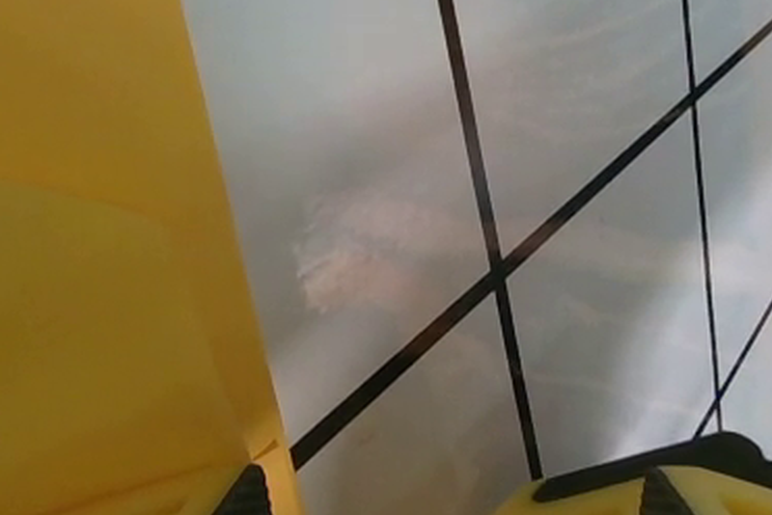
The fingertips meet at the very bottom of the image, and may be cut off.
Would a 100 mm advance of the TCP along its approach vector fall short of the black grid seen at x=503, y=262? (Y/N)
N
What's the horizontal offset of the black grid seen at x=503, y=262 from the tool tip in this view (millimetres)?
right by 10 mm
